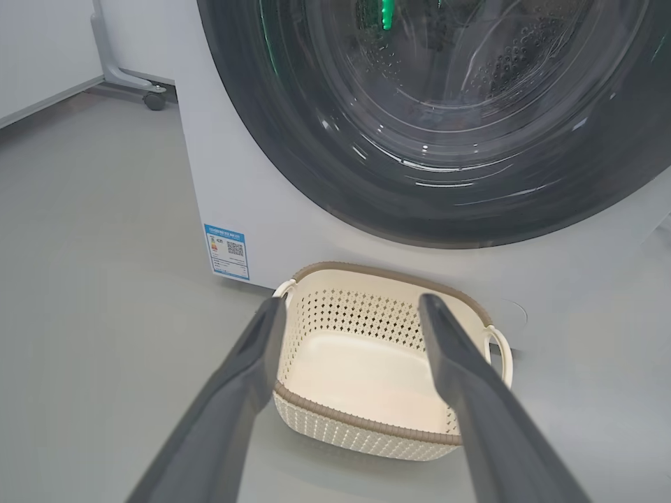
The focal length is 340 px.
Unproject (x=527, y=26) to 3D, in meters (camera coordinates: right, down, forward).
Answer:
(0.168, -0.198, 0.291)

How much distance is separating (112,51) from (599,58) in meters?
1.064

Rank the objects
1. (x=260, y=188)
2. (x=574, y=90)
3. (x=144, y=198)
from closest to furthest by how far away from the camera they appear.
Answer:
(x=574, y=90)
(x=260, y=188)
(x=144, y=198)

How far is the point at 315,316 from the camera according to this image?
0.472 m

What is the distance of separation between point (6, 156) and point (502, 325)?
2.897ft

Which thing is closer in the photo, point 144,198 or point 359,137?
point 359,137

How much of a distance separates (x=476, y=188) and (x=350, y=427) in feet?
0.873

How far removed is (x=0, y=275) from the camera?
44.4 centimetres

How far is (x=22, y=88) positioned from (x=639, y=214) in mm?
1115

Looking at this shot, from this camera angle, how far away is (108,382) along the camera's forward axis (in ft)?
1.290

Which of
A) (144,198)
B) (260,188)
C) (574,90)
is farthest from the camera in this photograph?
(144,198)

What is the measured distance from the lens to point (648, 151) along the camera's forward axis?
27.1 cm

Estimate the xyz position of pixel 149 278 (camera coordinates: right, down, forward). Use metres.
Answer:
(-0.275, 0.040, 0.508)

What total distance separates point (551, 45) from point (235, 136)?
314 mm

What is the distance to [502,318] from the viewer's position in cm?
46.0

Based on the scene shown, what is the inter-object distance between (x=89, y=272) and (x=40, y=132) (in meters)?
0.407

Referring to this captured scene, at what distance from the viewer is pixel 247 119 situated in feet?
1.103

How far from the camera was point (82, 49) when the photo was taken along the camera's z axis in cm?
83.5

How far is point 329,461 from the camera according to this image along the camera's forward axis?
15.59 inches

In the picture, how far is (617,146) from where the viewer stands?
0.284m

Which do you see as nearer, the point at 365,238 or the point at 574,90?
the point at 574,90

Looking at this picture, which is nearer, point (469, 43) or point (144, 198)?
point (469, 43)

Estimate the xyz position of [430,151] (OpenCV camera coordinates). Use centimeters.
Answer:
(9.7, -10.3, 34.8)
